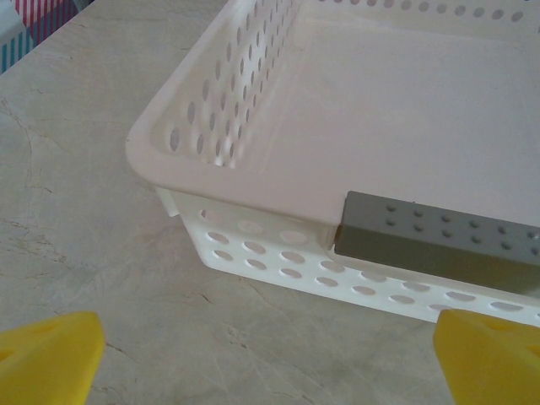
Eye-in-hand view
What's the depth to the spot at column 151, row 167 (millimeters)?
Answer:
94 mm
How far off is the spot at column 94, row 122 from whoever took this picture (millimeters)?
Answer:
229 mm
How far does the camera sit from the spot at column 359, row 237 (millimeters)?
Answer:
84 mm
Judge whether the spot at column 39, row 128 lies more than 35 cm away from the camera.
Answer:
nope
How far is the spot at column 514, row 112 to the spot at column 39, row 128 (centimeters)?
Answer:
32.8 cm
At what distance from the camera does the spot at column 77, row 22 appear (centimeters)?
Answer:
32.2 cm
